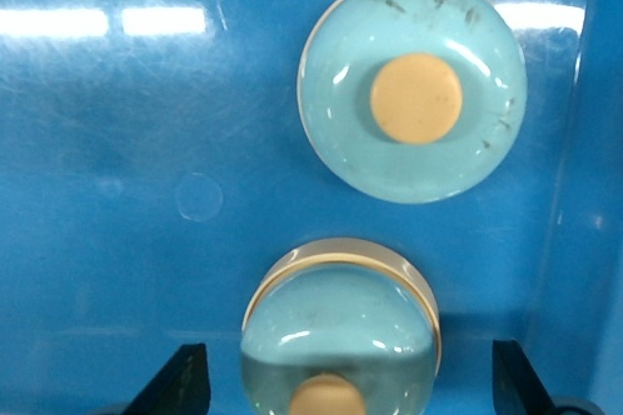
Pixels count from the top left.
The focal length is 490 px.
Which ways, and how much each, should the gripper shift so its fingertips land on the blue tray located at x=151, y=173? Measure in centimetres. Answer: left 6.3; up 6.1; back 0.2
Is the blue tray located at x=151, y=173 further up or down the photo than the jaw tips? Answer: up
